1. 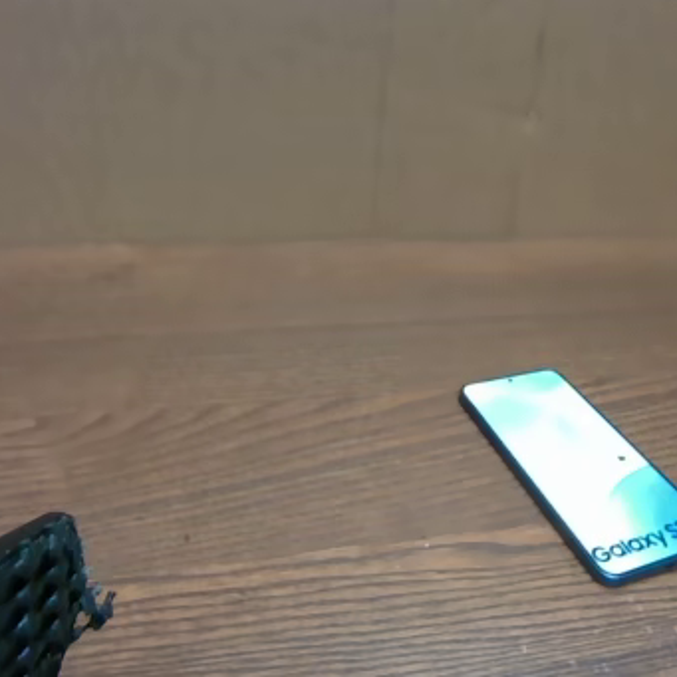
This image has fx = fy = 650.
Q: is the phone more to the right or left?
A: Right
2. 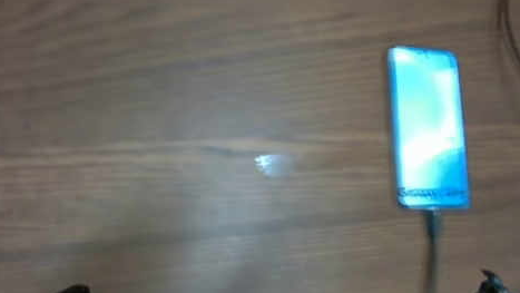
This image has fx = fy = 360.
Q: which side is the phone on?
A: Right
